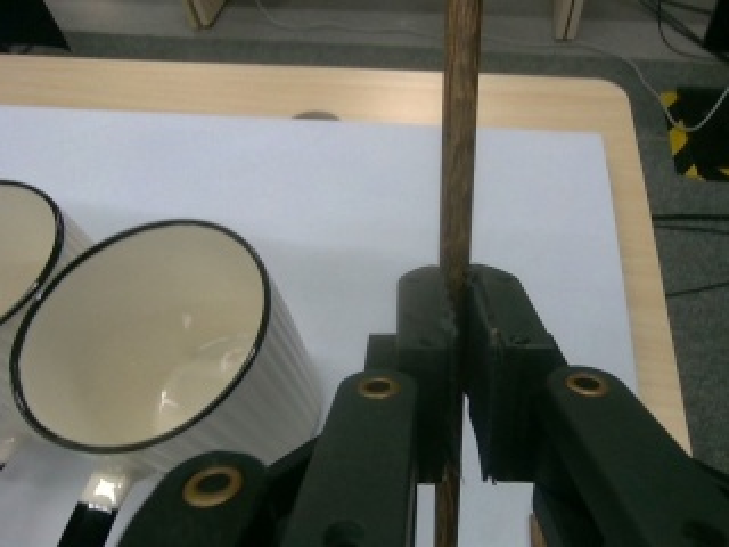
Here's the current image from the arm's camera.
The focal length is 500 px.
the spot at pixel (85, 94) z distance from camera = 45.6 cm
camera-to-spot at pixel (160, 352) distance = 23.2 cm
the spot at pixel (110, 128) camera depth = 39.3 cm
closer to camera (the spot at pixel (315, 149) vs the spot at pixel (536, 30)) = The spot at pixel (315, 149)
